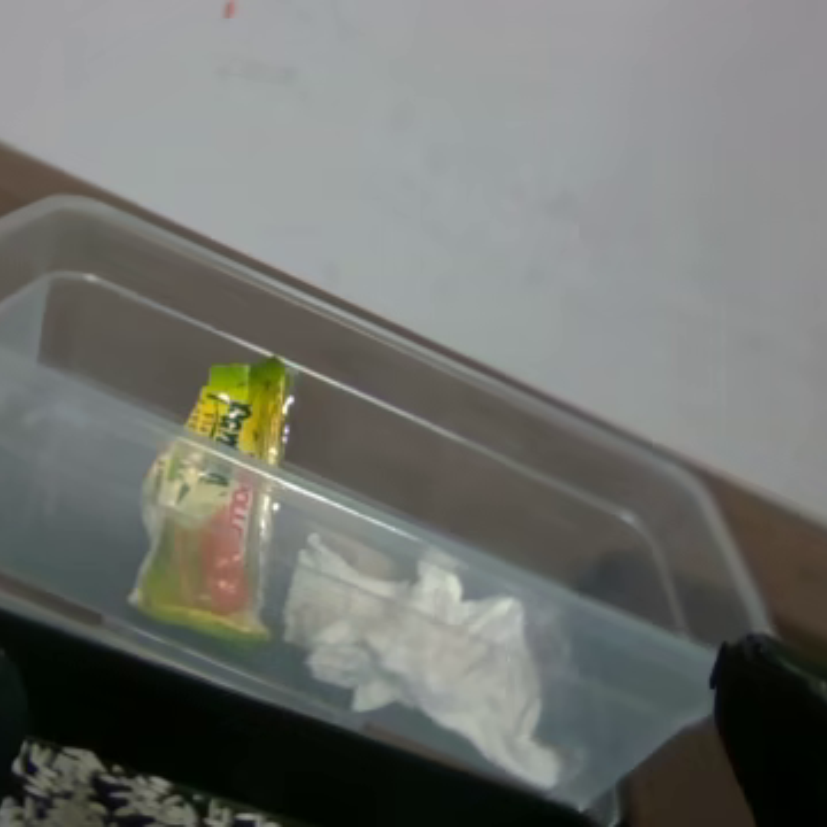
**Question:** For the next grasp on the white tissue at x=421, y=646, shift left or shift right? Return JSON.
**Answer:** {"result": "right"}

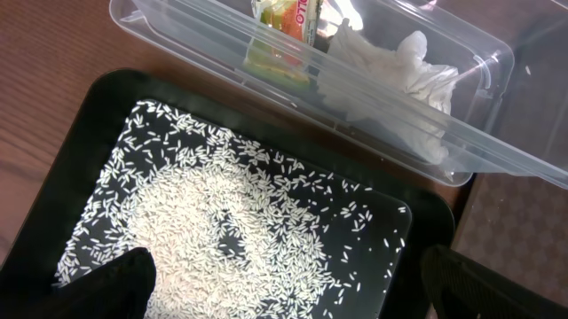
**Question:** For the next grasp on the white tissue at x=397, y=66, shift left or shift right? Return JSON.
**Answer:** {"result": "right"}

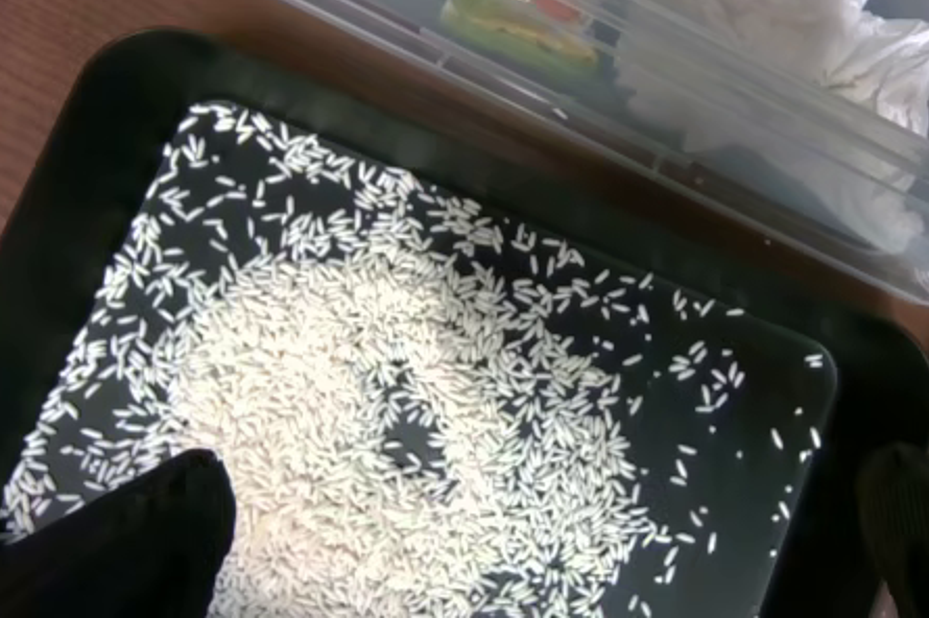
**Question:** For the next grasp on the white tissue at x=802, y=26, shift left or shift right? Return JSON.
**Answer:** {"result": "right"}

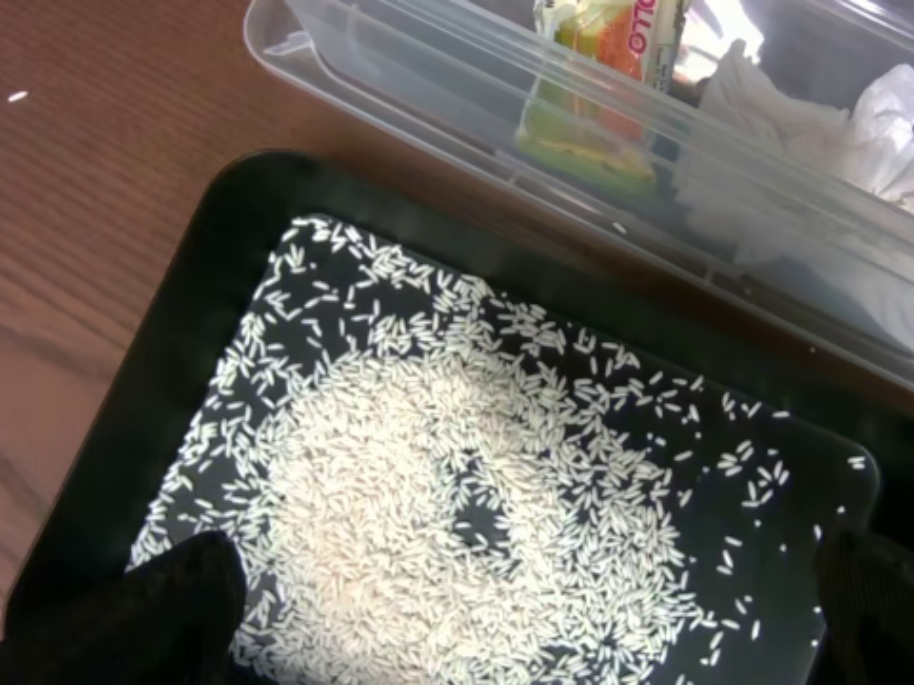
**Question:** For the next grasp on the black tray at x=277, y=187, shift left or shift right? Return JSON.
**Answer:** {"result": "left"}

